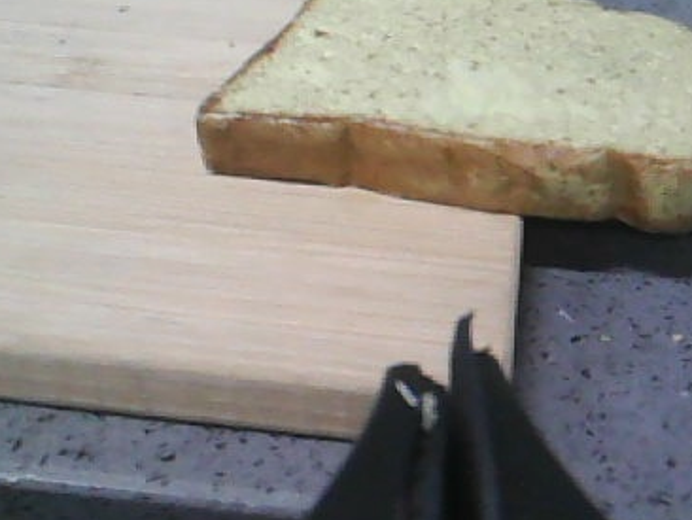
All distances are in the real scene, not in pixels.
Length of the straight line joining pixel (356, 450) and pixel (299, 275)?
4.9 inches
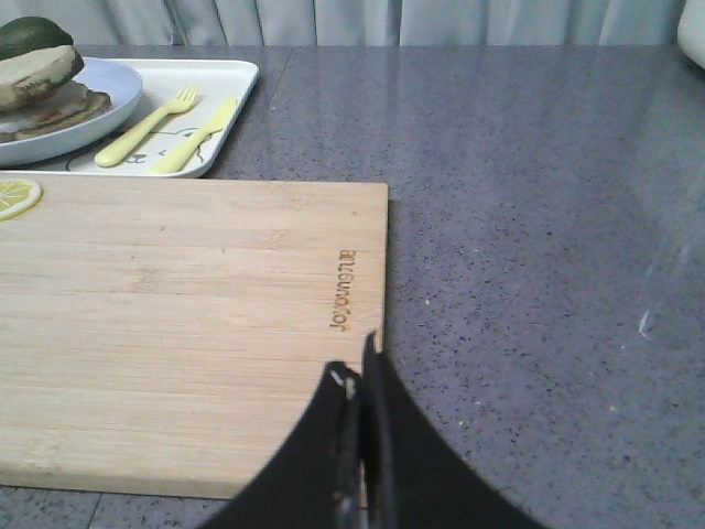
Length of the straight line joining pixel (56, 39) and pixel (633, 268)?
23.8 inches
